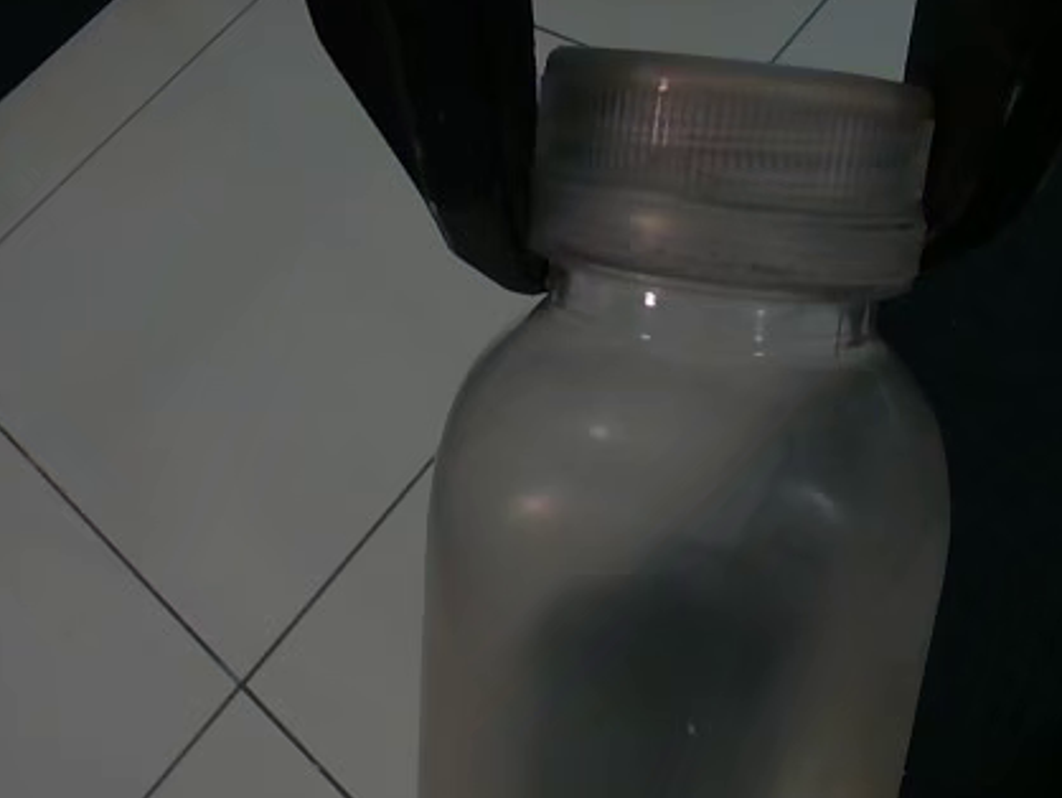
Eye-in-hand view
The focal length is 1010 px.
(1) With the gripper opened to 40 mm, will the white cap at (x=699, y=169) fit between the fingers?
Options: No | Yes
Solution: Yes
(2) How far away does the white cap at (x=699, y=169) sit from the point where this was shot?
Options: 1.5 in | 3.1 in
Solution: 3.1 in
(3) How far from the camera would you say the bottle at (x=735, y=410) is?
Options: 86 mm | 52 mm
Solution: 86 mm
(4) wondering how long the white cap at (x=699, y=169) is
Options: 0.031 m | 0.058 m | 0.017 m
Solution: 0.031 m
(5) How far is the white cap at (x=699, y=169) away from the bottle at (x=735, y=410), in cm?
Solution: 2.1 cm
